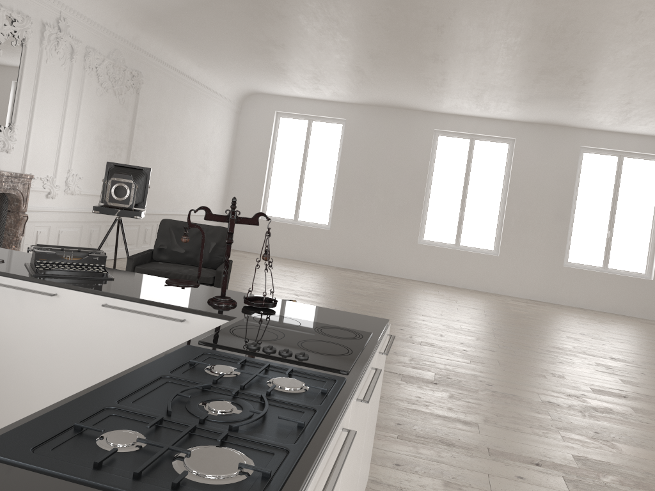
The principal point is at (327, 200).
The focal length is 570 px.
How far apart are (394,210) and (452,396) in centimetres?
845

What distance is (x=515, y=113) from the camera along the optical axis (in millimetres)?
11633

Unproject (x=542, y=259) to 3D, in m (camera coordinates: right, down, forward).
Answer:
(4.67, 1.29, 12.27)

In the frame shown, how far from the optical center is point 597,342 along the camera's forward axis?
26.5ft

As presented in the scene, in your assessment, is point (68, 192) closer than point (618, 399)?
No

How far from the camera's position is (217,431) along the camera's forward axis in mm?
1184

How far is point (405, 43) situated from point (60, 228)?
5501 millimetres

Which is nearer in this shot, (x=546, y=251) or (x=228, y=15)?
(x=228, y=15)

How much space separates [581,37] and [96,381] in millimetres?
6516

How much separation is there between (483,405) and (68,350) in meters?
3.25

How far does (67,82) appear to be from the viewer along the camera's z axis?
299 inches

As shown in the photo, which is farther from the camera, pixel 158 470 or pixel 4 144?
pixel 4 144

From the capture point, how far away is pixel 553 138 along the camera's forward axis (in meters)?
12.3

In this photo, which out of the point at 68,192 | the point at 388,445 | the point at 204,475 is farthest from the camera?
the point at 68,192

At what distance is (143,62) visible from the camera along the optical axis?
9.32m

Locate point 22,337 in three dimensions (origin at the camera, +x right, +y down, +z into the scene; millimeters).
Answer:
(-1351, 609, 2502)

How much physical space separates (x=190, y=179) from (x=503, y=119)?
22.6 feet

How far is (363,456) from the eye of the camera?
2.26 metres

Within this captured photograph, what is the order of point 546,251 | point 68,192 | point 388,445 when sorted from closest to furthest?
point 388,445
point 68,192
point 546,251

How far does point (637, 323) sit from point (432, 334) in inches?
239

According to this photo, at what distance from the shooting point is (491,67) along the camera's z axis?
28.1 feet

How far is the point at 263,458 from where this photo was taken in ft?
3.63

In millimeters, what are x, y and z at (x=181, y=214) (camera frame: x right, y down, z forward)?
(-2935, 287, 11406)
